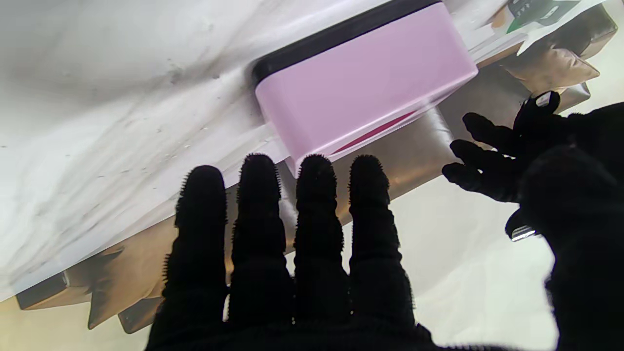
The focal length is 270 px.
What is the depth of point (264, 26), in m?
0.157
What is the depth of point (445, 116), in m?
0.613
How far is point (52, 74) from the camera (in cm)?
11.8
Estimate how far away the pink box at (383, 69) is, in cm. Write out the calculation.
Real span ≈ 16.1 cm
Edge pixels: (269, 121), (459, 36)
Apparent span = √((459 - 269)² + (121 - 36)²) = 208 px
Depth = focal length × real span / apparent span = 270 × 16.1 / 208 = 20.9 cm
